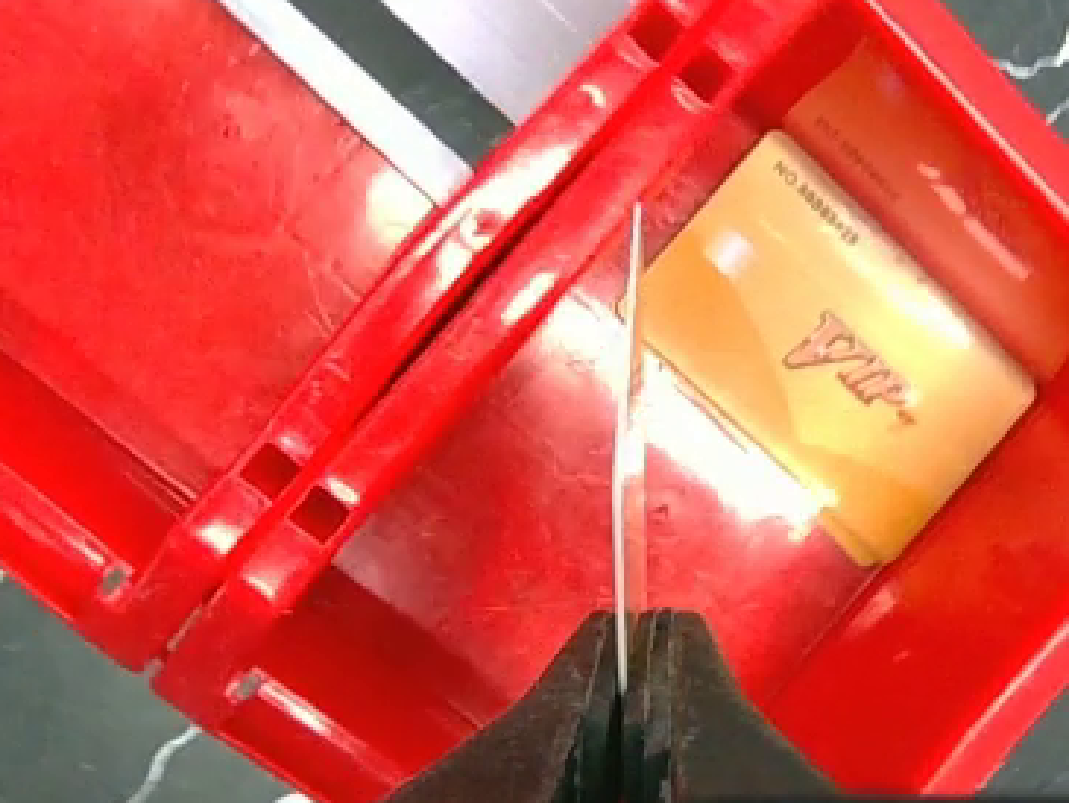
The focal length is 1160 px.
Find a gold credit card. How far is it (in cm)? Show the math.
Position in the image: (795, 315)
Edge pixels: (692, 218), (959, 485)
Size in pixels = √((959 − 692)² + (485 − 218)²) = 378 px
Actual size ≈ 8.6 cm
Depth = focal length × actual size ÷ size in pixels = 1160 × 8.6 ÷ 378 = 26.4 cm
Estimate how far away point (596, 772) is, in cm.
10.6
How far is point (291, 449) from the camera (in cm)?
17.2
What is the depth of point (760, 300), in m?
0.252
